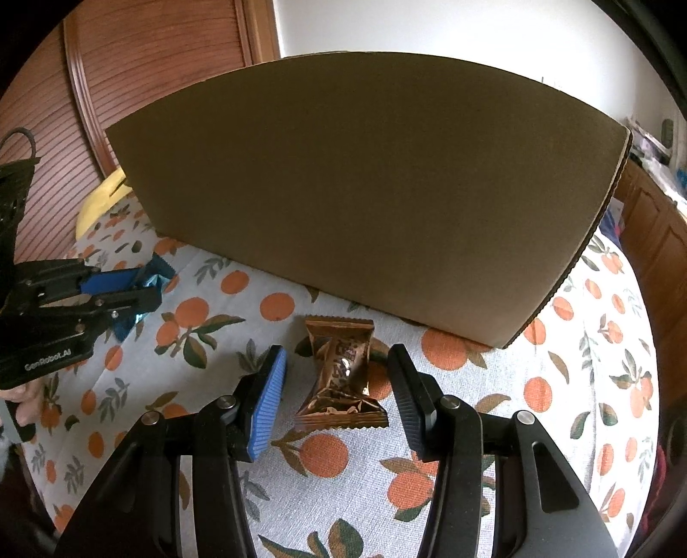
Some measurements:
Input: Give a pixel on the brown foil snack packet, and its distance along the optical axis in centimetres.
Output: (341, 373), 11 cm
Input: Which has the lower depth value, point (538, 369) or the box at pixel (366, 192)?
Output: The box at pixel (366, 192)
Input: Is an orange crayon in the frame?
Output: Nope
